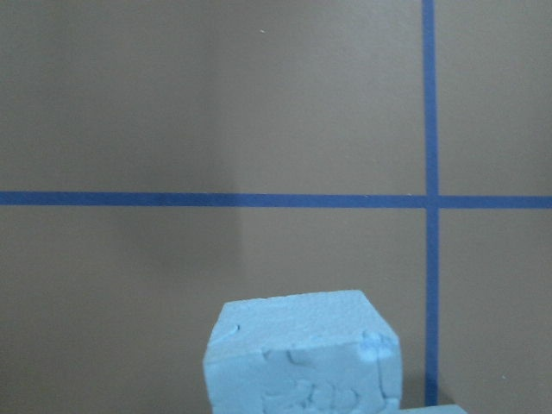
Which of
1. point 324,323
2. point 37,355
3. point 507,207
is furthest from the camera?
point 507,207

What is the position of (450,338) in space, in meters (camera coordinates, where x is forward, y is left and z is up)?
(0.296, -0.129, -0.096)

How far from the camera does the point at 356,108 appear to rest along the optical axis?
0.986 ft

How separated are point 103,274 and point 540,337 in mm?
326

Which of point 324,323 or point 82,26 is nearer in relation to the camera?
point 324,323

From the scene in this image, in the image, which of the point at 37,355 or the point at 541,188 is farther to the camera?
the point at 541,188

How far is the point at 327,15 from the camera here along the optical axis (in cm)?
30.3

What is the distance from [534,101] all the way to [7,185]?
15.60 inches

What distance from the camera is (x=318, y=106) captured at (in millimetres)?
298

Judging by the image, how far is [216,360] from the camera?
115mm

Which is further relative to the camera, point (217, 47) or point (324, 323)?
point (217, 47)

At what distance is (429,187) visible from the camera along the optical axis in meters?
0.30

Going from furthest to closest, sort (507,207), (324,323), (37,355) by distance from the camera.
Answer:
(507,207)
(37,355)
(324,323)

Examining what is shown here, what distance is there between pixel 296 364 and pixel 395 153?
22.0cm

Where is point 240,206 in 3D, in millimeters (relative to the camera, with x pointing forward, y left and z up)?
(290, 26, 2)

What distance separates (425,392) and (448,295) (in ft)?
0.24

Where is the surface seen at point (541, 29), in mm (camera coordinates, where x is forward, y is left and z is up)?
(313, -209, 141)

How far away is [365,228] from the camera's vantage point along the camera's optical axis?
29.6 centimetres

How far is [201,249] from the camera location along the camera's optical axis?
0.939ft

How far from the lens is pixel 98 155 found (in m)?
0.28

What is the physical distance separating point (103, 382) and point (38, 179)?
0.490 feet

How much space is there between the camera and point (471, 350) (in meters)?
0.30

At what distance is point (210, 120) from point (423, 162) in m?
0.16
